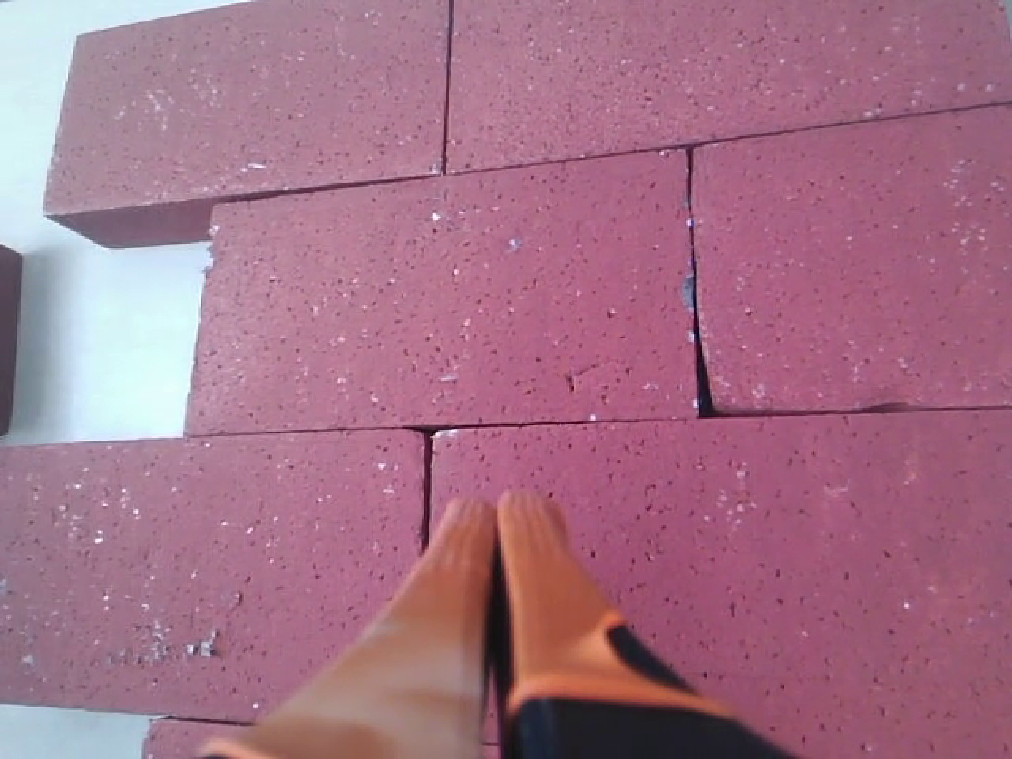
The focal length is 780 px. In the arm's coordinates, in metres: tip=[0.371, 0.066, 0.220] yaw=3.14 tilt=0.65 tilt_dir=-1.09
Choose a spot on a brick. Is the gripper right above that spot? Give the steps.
Brick: pixel (856, 272)
Where the gripper would land: (657, 532)
Error right in the image ≈ 0.077 m
Error up in the image ≈ 0.099 m
Image right, in the arm's axes = (cos(yaw), sin(yaw)) = (cos(3.14), sin(3.14)) = (-1.000, 0.002)
Image up, in the arm's axes = (-sin(yaw), cos(yaw)) = (-0.002, -1.000)
Move = error right * image right + error up * image up = 0.077 * (-1.000, 0.002) + 0.099 * (-0.002, -1.000) = (-0.077, -0.099) m
New position = tip + move = (0.371, 0.066) + (-0.077, -0.099) = (0.294, -0.033) m
Distance to move = sqrt((-0.077)^2 + (-0.099)^2) = 0.125 m
Lined up (within 0.02 m)? 0.125 >= 0.02, so no
